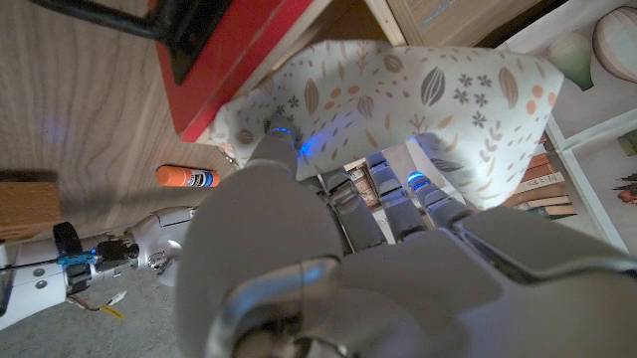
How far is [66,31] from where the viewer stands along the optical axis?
13.1cm

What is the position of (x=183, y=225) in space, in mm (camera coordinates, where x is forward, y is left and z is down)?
(369, 228, 54)

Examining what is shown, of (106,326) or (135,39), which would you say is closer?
(135,39)

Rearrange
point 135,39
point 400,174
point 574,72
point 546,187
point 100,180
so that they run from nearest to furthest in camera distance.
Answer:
point 135,39, point 100,180, point 574,72, point 546,187, point 400,174

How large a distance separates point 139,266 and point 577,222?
0.694m

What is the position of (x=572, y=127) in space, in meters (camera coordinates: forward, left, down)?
(0.347, -0.399, -0.090)

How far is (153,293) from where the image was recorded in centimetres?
66.2

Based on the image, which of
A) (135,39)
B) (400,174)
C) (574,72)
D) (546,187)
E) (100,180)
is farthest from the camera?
(400,174)

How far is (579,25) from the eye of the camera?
327mm

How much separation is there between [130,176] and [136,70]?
194 mm

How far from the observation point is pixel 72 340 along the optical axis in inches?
20.70

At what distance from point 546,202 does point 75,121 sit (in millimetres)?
639

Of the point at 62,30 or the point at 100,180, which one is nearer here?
the point at 62,30

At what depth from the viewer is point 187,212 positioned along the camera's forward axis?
377 millimetres

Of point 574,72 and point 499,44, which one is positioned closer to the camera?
point 574,72

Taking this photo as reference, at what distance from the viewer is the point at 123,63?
0.532ft

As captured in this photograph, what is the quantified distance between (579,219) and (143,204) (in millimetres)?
758

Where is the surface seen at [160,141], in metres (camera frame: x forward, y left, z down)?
(0.265, 0.191, -0.054)

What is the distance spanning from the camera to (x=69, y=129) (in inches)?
7.65

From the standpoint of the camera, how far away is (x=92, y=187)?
291mm

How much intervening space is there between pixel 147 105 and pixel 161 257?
23.0 cm

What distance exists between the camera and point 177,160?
1.061 feet

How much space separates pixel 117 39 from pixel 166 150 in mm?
162
